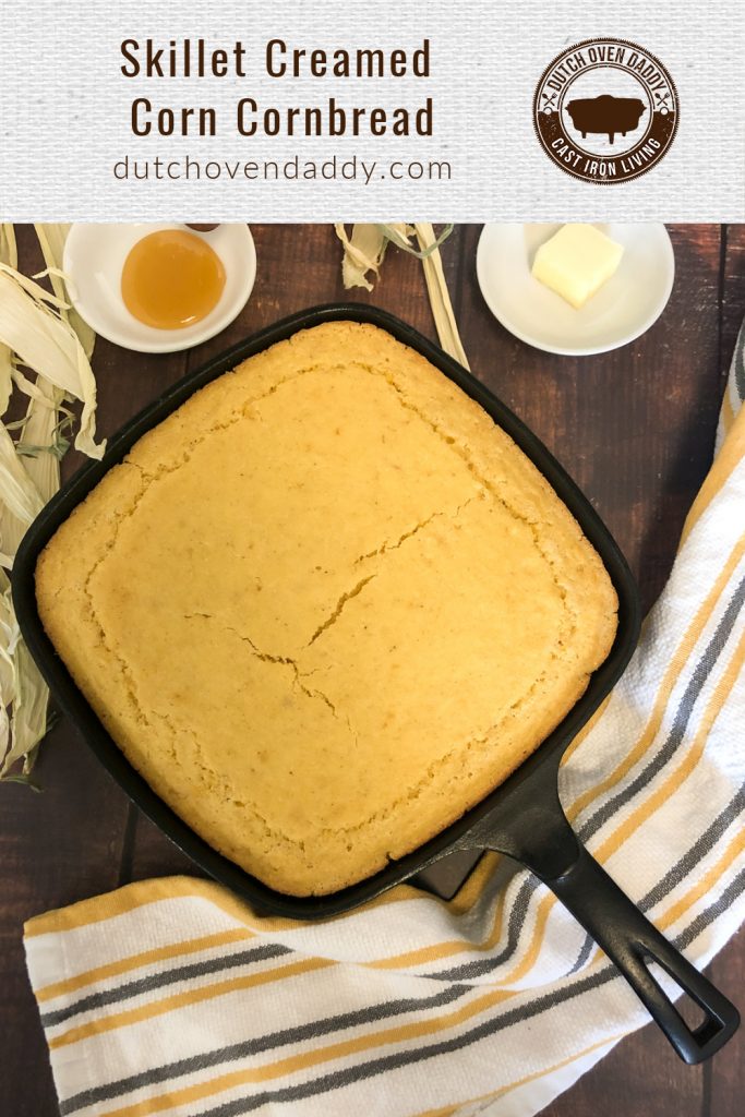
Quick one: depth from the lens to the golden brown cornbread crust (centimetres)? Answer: 63.8
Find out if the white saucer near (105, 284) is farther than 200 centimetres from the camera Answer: No
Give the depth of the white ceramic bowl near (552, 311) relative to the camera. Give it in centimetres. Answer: 73.9
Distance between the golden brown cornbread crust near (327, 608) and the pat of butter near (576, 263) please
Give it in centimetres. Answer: 23.6
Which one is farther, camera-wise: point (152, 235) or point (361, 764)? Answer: point (152, 235)
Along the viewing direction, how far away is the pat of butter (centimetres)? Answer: 72.0
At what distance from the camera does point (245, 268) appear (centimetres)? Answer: 73.3
